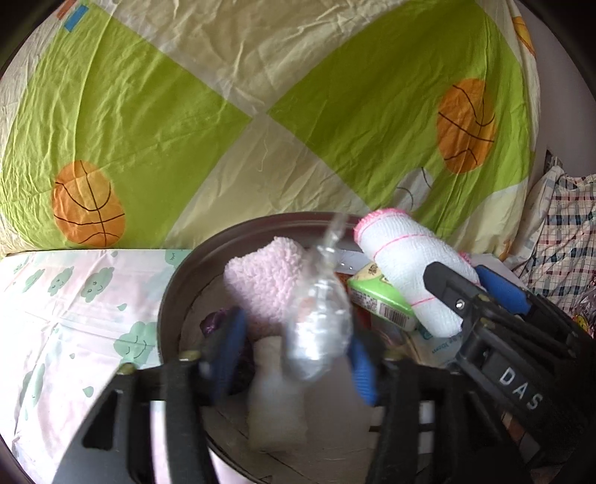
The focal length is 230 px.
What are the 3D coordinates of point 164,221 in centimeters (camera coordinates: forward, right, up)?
(26.5, -16.7, 4.4)

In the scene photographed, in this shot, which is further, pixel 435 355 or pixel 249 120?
pixel 249 120

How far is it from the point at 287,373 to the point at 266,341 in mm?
31

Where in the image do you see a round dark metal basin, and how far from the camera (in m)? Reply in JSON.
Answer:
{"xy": [175, 294], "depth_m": 0.145}

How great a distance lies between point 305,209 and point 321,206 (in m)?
0.02

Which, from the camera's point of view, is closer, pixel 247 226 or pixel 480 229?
pixel 247 226

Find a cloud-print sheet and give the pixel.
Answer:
(75, 317)

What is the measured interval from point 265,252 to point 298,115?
0.15 metres

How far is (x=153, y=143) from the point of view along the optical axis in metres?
0.19

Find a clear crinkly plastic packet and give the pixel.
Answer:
(319,320)

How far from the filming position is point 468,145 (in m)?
0.23

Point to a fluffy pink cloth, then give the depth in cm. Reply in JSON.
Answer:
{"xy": [265, 283], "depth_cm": 16.2}

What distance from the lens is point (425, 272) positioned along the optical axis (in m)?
0.12

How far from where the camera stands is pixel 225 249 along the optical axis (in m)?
0.21

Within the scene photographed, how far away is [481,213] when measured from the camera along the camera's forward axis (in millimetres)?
298

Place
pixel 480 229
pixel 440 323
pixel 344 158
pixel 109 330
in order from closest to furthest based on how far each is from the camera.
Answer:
1. pixel 440 323
2. pixel 109 330
3. pixel 344 158
4. pixel 480 229

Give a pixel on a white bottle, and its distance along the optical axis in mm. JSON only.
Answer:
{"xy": [276, 402], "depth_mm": 111}

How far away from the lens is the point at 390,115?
0.22 meters

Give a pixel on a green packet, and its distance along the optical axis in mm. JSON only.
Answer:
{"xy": [380, 302], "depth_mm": 162}

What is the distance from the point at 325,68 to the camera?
0.567 feet

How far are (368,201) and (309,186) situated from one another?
0.08 m

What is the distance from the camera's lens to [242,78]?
0.552 feet

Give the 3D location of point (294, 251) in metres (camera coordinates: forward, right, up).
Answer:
(0.163, 0.002, 0.002)
